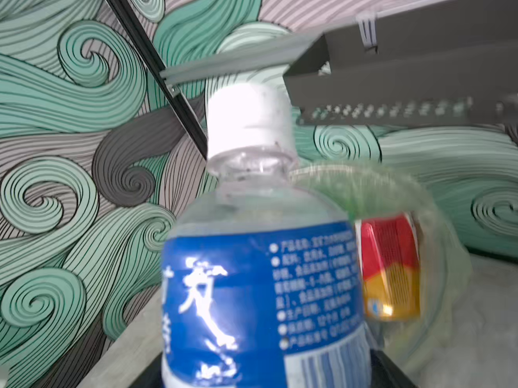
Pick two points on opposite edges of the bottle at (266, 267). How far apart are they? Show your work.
Real size ≈ 6.0 cm
Endpoints: (162, 268), (358, 267)
Size in the image = √((358 − 162)² + (268 − 267)²) = 196 px
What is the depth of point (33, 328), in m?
0.589
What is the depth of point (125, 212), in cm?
69.1
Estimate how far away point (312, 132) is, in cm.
55.7
